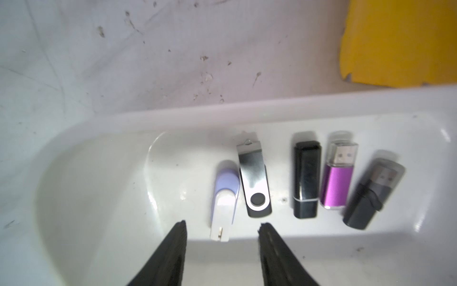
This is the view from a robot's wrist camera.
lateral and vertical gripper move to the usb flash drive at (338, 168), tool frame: right by 7.9 cm, then up by 2.1 cm
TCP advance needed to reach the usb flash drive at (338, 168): 3.0 cm
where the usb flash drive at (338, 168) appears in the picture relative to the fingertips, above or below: above
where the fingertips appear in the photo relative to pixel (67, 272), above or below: above
